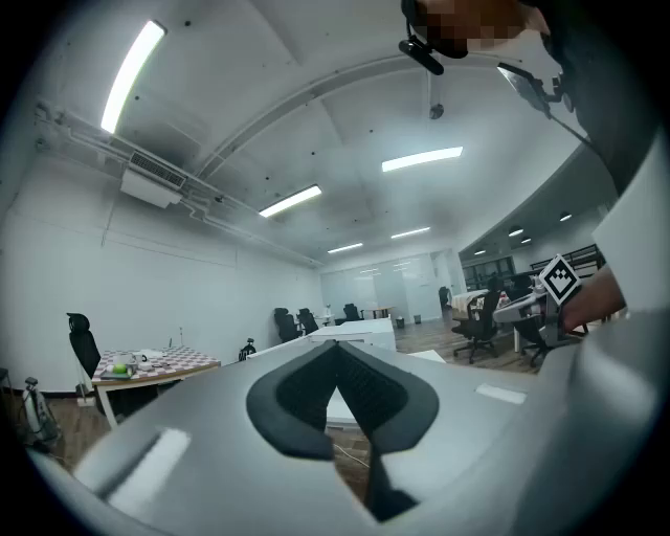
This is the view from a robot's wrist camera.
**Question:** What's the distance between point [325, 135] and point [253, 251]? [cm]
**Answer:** 328.0 cm

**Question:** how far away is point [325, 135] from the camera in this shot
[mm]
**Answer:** 2211 mm

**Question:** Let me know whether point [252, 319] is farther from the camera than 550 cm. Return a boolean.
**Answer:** False

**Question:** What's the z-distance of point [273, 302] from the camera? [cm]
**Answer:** 436.9 cm

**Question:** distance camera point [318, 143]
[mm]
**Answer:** 2364 mm

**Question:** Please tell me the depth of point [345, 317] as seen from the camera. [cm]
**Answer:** 625.4 cm

